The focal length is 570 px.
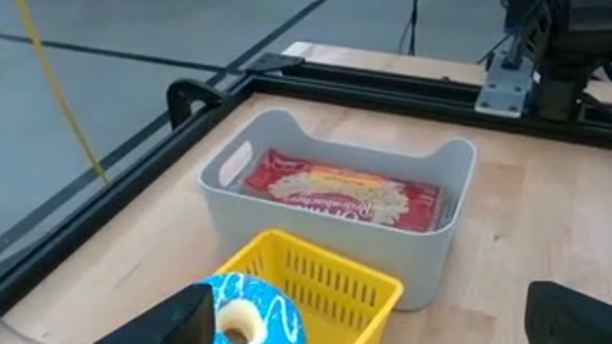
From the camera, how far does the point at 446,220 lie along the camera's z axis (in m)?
0.430

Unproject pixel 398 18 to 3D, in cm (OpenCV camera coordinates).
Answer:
(54.9, -89.9, 339.4)

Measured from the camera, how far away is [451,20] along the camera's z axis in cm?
321.1

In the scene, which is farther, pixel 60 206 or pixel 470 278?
pixel 60 206

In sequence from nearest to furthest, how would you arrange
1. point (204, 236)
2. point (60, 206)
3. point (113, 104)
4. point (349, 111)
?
point (204, 236), point (349, 111), point (60, 206), point (113, 104)

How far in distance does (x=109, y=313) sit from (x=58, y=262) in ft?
0.263

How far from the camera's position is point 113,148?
7.492 ft

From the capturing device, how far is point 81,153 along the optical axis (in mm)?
2266

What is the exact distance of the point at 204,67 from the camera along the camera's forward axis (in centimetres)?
292.7

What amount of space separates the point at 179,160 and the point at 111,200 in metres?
0.100

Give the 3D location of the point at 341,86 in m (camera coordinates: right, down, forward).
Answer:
(0.043, -0.103, 0.705)

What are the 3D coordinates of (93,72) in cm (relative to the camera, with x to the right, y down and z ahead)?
(-108.1, -50.1, 294.0)

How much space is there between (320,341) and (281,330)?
78 millimetres

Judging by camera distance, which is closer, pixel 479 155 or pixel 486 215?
pixel 486 215

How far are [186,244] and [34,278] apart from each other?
12.3cm

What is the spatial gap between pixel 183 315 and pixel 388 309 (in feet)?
0.886

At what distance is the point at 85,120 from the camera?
8.193 feet

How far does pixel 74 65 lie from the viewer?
3.016 meters

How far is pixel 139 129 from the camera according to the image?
242.0cm

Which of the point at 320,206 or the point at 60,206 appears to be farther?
the point at 60,206

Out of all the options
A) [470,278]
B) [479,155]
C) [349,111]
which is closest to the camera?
[470,278]

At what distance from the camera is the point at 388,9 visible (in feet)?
11.576

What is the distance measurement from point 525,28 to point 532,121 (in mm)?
101
